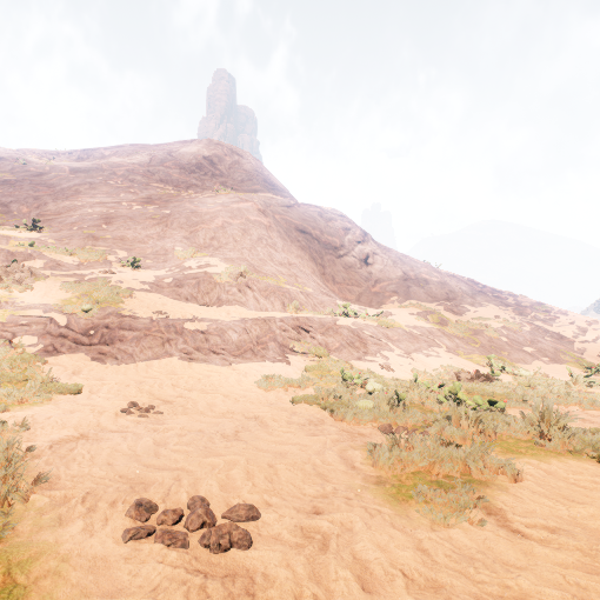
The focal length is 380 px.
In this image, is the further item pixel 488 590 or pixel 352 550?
pixel 352 550

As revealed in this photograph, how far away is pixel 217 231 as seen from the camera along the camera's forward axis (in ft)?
61.1

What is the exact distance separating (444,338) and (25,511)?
14728 millimetres

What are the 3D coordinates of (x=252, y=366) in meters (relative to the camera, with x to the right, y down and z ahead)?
(-1.17, 1.63, 9.04)

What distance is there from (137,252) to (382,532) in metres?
15.7

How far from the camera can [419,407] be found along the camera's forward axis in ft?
21.9

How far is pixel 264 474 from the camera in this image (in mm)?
3157

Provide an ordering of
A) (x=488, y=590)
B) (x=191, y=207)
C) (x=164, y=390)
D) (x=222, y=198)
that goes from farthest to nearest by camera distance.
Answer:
(x=222, y=198)
(x=191, y=207)
(x=164, y=390)
(x=488, y=590)

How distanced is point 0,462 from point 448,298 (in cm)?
2373

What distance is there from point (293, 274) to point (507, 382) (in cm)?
1034

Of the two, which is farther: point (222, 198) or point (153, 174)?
point (153, 174)

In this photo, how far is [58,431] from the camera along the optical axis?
13.5 feet

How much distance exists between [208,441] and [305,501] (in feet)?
5.39

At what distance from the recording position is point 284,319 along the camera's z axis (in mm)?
11247

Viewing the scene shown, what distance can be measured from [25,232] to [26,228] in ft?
5.88

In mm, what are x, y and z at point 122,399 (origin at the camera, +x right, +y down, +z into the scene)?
(-2819, 1588, 5809)

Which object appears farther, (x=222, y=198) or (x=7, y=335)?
(x=222, y=198)

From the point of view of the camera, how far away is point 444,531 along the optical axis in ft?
8.01

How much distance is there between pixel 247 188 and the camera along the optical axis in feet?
114

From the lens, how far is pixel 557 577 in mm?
2020

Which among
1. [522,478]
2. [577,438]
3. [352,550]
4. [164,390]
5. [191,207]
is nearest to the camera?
[352,550]

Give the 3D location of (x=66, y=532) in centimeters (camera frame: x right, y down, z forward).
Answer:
(-139, 138, 212)

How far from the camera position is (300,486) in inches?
119
